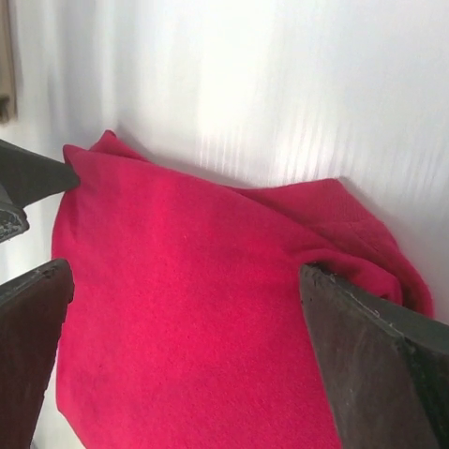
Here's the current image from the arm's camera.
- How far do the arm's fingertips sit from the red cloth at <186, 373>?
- 2.9 inches
